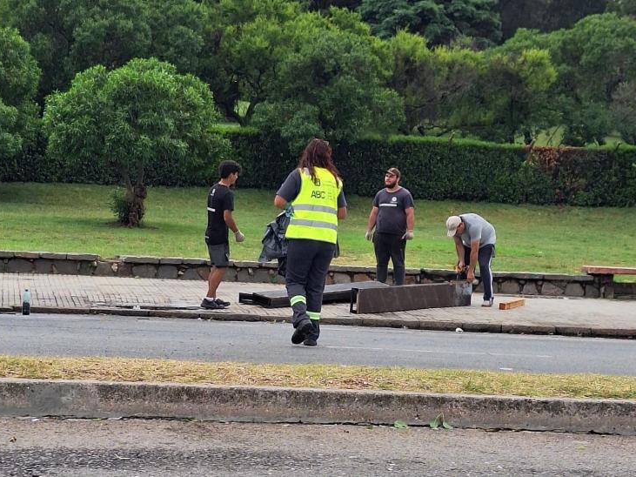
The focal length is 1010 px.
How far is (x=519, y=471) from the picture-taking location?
5417mm

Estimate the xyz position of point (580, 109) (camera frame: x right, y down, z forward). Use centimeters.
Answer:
(1195, -588, 4599)

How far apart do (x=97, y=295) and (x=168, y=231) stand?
39.9 feet

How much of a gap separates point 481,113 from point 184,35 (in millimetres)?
13705

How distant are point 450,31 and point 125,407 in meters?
51.5

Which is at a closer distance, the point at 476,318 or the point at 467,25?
the point at 476,318

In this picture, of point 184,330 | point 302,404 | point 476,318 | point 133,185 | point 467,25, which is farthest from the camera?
point 467,25

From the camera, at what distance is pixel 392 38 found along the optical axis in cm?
4337

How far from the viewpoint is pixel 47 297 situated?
43.1 feet

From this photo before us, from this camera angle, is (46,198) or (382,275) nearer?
(382,275)

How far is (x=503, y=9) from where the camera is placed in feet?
225

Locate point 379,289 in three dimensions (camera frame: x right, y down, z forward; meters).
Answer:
(0.80, 0.66, 13.04)

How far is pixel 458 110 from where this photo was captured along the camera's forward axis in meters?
44.2

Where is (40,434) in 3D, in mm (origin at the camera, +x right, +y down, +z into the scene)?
(-1573, 1112, 5731)

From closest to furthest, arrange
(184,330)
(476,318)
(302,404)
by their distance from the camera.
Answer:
1. (302,404)
2. (184,330)
3. (476,318)

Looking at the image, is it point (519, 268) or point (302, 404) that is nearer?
point (302, 404)

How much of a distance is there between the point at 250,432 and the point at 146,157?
1989cm

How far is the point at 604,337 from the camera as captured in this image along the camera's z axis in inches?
518

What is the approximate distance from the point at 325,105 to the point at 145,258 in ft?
67.7

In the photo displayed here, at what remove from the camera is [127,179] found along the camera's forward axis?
85.6ft

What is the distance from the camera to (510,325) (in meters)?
12.9

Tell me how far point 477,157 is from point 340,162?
5.55 metres

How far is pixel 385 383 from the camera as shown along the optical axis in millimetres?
6750
